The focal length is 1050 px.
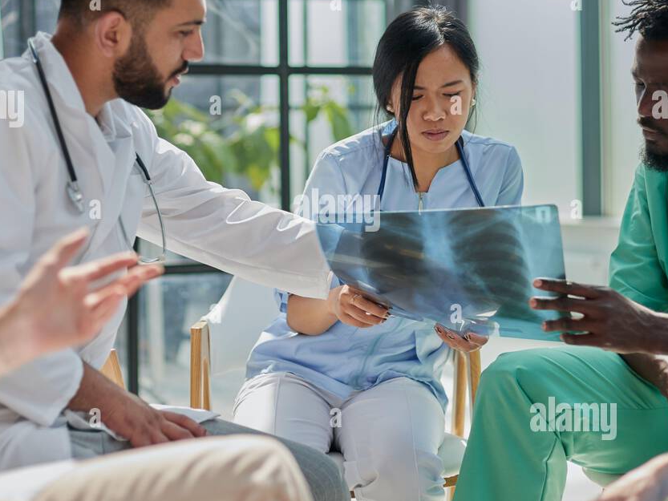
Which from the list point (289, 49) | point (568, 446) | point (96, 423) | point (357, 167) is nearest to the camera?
point (96, 423)

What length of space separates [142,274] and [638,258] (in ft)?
3.78

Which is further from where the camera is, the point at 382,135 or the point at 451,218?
the point at 382,135

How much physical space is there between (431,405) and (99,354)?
79cm

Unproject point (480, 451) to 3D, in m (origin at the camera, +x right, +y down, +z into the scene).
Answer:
(0.27, 0.37, 1.93)

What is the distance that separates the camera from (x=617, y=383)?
1973 mm

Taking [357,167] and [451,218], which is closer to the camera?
[451,218]

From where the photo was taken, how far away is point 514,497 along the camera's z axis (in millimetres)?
1888

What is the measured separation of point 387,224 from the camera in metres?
1.71

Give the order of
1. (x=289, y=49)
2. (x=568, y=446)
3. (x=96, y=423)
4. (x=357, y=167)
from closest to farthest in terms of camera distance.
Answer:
(x=96, y=423) < (x=568, y=446) < (x=357, y=167) < (x=289, y=49)

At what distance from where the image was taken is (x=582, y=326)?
65.9 inches

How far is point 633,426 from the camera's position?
194 cm

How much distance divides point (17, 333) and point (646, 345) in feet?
3.37

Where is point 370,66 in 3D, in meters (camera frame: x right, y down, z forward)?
(0.14, -0.72, 4.07)

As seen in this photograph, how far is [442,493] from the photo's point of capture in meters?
2.15

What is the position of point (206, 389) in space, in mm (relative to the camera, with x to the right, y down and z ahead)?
(-303, 331, 2484)

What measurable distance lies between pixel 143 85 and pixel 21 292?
0.66 metres

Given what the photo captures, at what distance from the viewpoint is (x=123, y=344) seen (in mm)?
3817

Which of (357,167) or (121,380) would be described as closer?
(121,380)

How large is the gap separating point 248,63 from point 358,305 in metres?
2.07

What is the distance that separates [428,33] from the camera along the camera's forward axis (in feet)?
7.73

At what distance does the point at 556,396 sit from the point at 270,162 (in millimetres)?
2251

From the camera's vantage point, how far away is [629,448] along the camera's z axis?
1947 millimetres
